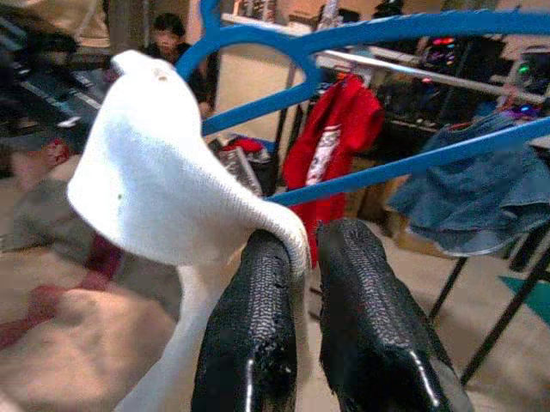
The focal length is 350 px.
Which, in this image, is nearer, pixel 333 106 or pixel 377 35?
pixel 377 35

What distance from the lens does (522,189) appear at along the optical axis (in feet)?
2.673

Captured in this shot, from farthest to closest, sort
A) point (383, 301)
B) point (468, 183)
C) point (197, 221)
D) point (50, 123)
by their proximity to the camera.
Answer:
point (468, 183), point (50, 123), point (197, 221), point (383, 301)

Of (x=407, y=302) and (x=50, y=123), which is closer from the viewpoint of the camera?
(x=407, y=302)

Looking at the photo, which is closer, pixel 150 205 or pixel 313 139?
pixel 150 205

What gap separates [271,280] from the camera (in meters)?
0.068

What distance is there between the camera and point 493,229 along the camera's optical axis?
2.904ft

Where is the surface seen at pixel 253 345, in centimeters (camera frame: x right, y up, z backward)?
(-0.4, -2.4, -5.7)

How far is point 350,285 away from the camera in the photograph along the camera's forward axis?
0.067 m

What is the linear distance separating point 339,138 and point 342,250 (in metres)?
0.991

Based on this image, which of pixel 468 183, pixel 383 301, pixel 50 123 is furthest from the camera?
pixel 468 183

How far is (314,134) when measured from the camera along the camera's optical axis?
110.2cm

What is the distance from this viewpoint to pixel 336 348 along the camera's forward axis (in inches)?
2.59

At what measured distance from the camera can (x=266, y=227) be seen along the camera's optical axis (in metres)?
0.085

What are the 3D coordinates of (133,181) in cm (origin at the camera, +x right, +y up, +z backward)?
(-4.5, 0.6, -10.9)

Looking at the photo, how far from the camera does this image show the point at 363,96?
958 mm

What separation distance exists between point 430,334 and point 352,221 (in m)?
0.033

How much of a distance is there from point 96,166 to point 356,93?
96.3 cm

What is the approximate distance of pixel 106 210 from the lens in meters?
0.114

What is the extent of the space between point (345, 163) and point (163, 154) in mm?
959

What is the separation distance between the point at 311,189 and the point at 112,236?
0.085 meters

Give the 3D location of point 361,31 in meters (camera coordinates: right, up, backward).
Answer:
(0.035, 0.068, -0.137)

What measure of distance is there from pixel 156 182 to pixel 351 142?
3.000 ft
